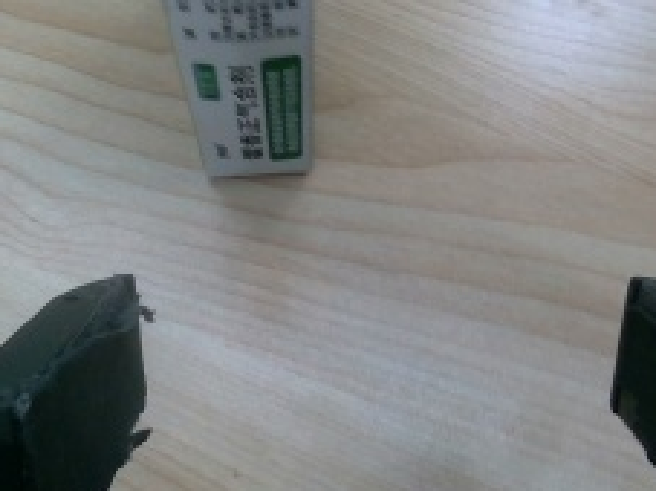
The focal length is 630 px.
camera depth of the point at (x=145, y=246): 15.6 centimetres
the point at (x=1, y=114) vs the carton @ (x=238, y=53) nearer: The carton @ (x=238, y=53)
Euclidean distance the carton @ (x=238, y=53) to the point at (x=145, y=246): 5.6 centimetres
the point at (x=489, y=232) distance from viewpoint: 16.3 centimetres
